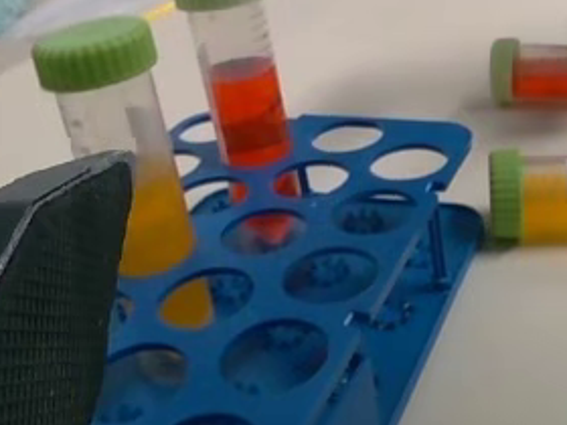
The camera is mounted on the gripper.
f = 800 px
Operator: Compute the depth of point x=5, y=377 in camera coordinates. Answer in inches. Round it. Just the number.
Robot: 3
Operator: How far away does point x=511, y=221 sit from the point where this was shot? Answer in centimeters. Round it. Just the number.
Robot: 29
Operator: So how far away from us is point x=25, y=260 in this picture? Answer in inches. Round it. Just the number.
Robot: 3
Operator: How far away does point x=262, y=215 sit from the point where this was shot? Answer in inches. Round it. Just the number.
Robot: 11
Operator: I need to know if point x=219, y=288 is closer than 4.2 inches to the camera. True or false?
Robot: false
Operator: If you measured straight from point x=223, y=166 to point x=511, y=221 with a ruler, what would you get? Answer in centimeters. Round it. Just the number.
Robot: 11
